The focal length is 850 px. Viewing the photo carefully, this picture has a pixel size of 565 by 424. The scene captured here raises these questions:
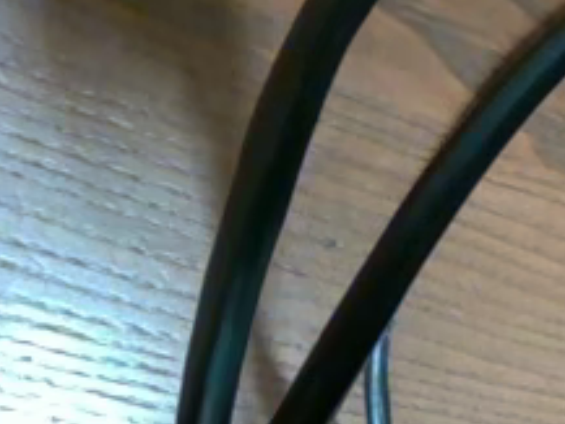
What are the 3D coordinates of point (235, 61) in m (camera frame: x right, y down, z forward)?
(-0.007, -0.025, 0.144)

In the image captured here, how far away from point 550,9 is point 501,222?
4.3 cm

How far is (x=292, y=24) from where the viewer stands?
143 mm

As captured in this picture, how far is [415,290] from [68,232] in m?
0.063

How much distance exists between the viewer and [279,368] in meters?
0.165

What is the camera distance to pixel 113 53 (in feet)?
0.462

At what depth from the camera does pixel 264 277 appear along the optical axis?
0.158 m

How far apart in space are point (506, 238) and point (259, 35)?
0.063 meters

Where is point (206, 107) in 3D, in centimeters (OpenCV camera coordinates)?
(-1.2, -1.7, 14.6)

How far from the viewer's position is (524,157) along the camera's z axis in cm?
16.0

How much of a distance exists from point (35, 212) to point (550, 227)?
0.094 m

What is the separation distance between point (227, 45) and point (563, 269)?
82 millimetres

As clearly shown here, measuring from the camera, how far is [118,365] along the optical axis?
6.23 inches

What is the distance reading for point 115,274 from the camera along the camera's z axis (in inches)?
6.02

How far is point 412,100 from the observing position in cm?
15.2

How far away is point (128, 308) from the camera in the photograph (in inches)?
6.11

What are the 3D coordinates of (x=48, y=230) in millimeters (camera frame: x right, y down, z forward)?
(-36, 3, 148)
